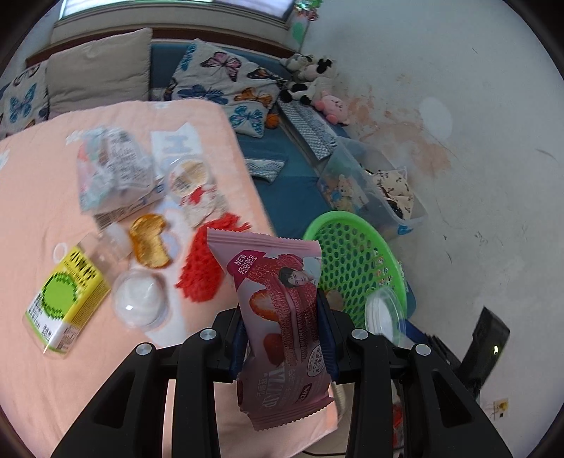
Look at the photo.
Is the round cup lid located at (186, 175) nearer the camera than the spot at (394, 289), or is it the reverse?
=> round cup lid located at (186, 175)
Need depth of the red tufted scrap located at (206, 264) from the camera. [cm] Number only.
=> 21.2
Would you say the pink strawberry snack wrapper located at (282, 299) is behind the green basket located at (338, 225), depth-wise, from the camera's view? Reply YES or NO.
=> NO
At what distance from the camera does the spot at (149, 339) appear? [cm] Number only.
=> 17.4
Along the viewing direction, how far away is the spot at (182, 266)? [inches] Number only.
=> 9.2
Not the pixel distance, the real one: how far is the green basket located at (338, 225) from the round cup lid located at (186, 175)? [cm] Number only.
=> 28.3
